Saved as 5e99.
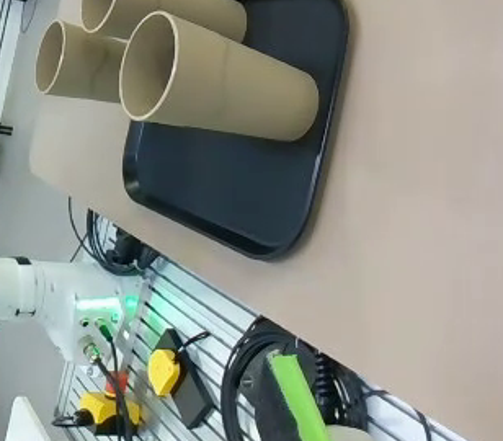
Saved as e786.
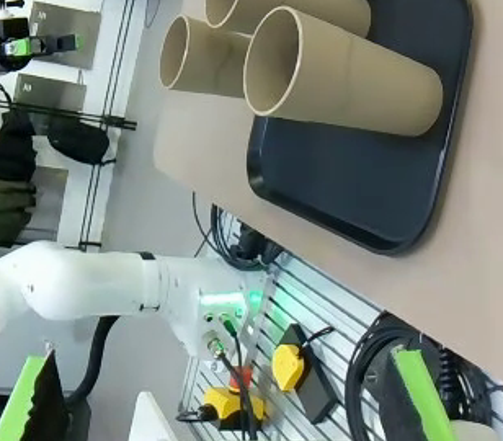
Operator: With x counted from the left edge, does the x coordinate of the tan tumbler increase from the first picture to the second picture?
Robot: Yes.
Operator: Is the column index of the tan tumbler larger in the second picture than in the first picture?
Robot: Yes.
